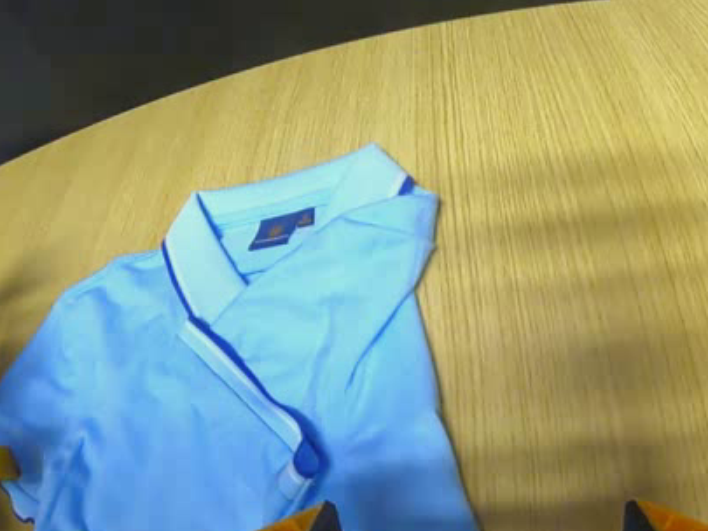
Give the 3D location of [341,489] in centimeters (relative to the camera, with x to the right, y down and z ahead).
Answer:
(-0.9, 11.4, 23.4)

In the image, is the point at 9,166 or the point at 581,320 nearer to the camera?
the point at 581,320

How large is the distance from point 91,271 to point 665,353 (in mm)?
395

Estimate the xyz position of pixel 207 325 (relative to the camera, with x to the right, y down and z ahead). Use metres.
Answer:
(-0.086, 0.039, 0.316)

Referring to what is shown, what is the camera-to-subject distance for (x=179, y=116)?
0.495m

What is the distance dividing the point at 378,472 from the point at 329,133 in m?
0.266

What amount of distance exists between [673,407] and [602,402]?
0.032m

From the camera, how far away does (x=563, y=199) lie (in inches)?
11.34

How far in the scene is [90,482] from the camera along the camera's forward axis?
0.289 m

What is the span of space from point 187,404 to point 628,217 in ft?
0.867

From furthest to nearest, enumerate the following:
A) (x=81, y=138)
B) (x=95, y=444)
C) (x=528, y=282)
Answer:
(x=81, y=138) > (x=95, y=444) > (x=528, y=282)

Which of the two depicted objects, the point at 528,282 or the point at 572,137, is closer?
the point at 528,282

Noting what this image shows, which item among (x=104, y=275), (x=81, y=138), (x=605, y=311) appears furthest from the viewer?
(x=81, y=138)

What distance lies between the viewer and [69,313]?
37.4 centimetres

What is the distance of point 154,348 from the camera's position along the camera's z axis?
0.325 m

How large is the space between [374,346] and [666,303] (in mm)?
144

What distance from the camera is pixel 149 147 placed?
0.481 meters

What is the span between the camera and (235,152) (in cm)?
42.3

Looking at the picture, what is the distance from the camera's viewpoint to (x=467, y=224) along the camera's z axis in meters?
0.301

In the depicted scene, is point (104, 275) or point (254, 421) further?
point (104, 275)

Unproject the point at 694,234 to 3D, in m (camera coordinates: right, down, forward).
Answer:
(0.170, -0.019, 0.244)

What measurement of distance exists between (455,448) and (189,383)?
0.154 m

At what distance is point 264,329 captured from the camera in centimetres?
29.9
